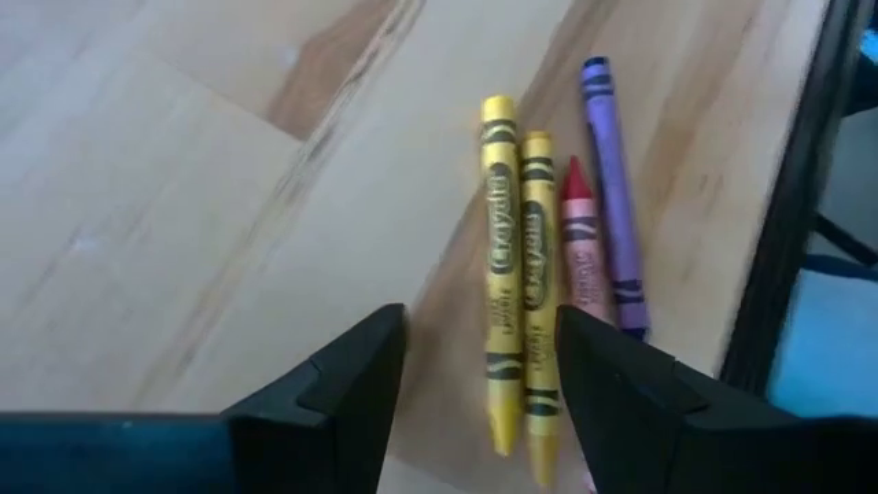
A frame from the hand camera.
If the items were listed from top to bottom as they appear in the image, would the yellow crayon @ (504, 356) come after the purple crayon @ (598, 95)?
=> Yes
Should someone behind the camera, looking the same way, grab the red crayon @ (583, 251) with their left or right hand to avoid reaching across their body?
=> Right
